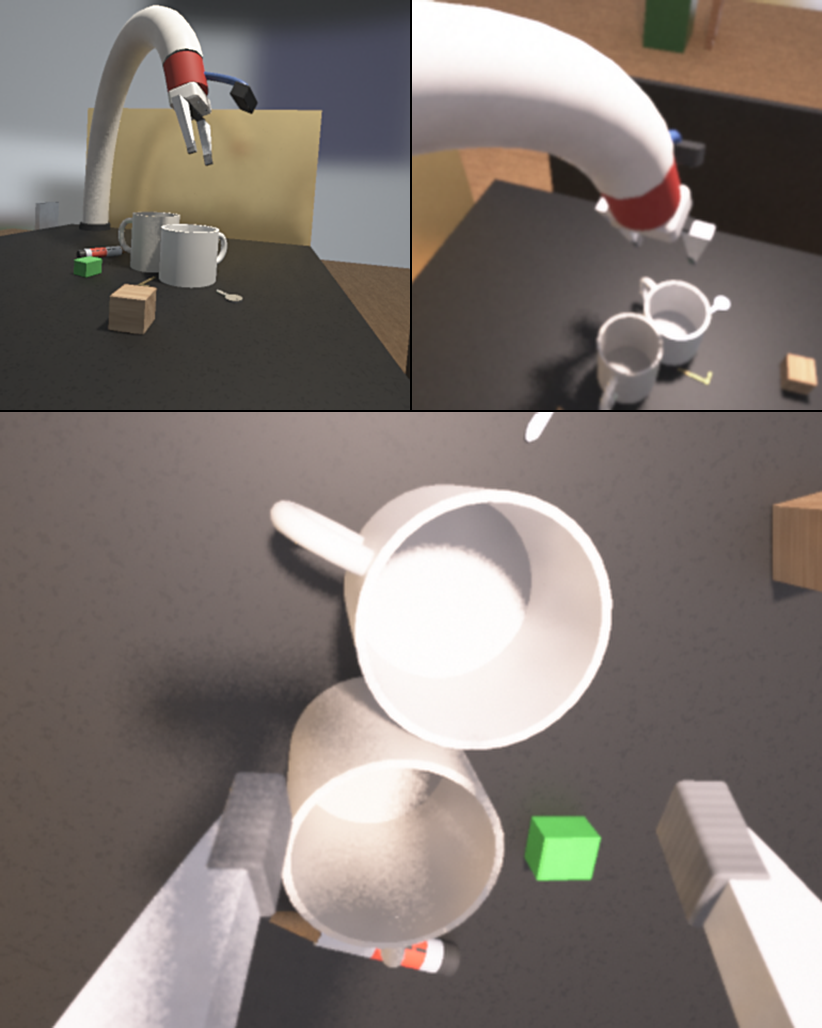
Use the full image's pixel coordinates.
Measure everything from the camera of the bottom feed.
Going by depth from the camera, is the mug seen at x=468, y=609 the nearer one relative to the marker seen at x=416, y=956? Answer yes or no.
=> yes
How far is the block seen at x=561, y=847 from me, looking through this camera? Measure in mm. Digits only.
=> 327
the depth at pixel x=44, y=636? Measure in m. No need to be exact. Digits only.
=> 0.27
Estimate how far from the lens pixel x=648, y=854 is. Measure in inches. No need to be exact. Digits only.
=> 15
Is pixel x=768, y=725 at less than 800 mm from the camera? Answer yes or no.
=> yes
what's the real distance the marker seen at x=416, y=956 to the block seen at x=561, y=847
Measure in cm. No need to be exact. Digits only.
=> 10
